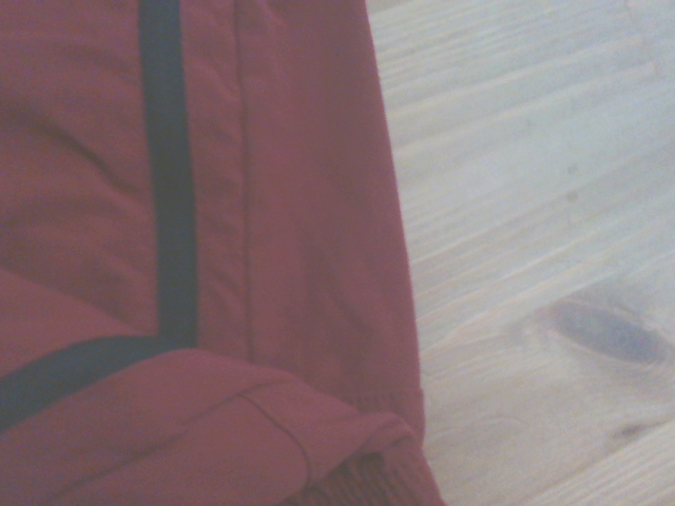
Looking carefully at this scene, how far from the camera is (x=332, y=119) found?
195mm

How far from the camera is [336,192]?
190 mm

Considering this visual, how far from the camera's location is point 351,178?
7.55 inches

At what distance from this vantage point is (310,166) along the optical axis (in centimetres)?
19.0

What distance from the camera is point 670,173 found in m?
0.219

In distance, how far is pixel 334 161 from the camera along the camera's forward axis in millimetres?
192

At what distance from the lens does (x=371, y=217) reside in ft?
0.622

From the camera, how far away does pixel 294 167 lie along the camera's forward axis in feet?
0.617

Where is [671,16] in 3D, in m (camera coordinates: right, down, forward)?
(0.120, -0.086, 0.232)

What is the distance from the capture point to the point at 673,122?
0.731ft

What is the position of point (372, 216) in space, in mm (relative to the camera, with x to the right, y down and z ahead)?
(11, -11, 190)
